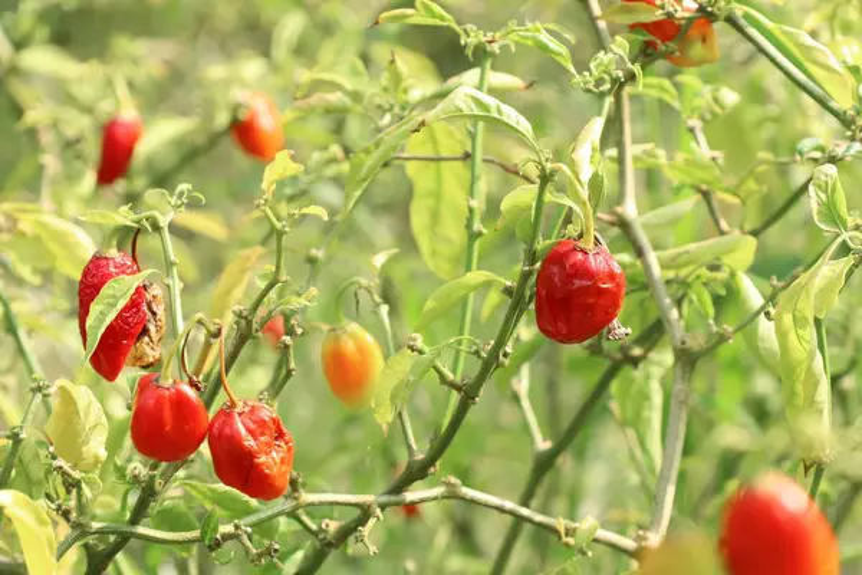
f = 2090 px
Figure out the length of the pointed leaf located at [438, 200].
59 millimeters
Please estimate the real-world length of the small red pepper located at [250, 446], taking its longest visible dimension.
55 millimeters
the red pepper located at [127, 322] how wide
30 millimeters
